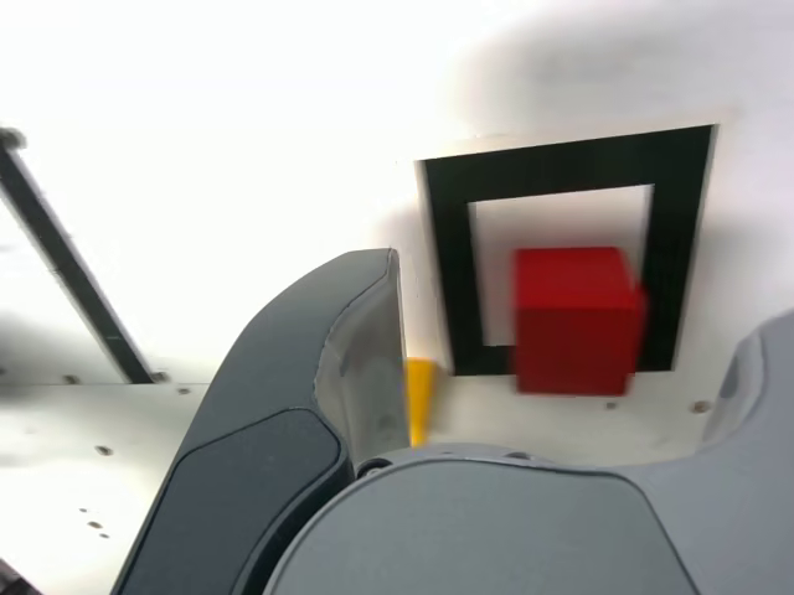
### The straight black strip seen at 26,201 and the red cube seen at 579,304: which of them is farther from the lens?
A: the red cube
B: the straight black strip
B

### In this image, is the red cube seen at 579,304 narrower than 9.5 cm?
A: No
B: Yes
B

